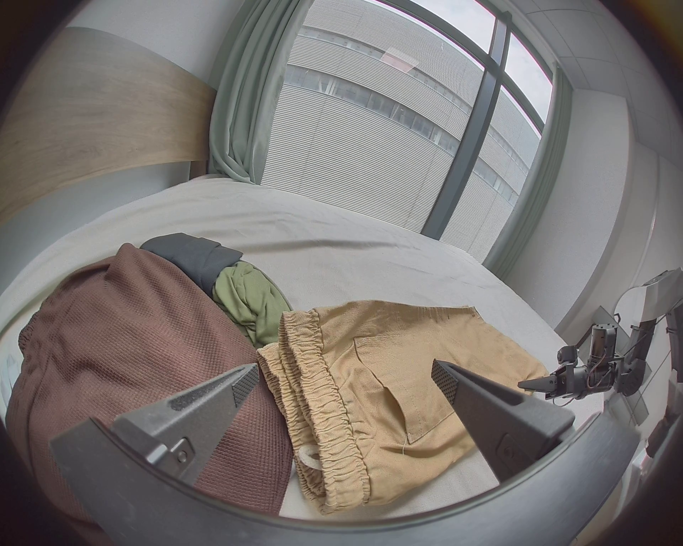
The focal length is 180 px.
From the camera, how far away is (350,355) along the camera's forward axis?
170 mm

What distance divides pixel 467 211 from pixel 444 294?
48.99 inches

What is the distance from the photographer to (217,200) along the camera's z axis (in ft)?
1.660

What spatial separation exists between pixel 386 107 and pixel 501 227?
1.482 m

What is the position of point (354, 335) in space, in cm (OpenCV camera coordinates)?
(1.4, 6.5, 18.6)

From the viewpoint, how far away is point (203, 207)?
42.7 cm

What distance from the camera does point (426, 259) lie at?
699mm

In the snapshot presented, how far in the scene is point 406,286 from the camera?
0.425 m

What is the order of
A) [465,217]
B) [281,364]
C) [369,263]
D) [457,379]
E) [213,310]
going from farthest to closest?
[465,217] > [369,263] > [213,310] > [281,364] > [457,379]

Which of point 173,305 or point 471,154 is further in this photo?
point 471,154

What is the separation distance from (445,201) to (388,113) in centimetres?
74.3

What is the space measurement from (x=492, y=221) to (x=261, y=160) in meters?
1.895

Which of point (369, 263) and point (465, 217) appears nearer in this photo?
point (369, 263)

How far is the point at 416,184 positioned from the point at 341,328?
53.18 inches

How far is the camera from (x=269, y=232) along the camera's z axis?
16.77 inches

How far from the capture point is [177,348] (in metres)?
0.107

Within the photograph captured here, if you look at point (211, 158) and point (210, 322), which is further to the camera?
point (211, 158)

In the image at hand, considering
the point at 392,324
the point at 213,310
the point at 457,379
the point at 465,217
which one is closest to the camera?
the point at 457,379

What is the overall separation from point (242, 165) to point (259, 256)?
845mm

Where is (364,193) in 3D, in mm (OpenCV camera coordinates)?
(154, -533, 1160)

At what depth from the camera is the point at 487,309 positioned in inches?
18.98

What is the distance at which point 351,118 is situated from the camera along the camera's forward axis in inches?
35.25

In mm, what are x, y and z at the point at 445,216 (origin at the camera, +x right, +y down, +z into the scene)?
(788, -430, 1243)
